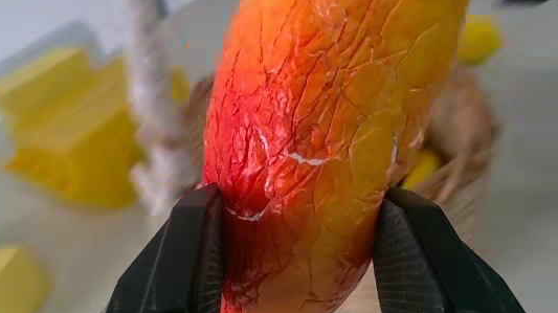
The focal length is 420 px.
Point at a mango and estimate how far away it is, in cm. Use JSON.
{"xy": [325, 114], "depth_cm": 7.6}
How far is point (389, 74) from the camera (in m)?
0.07
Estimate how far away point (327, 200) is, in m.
0.08
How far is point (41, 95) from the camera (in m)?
0.40
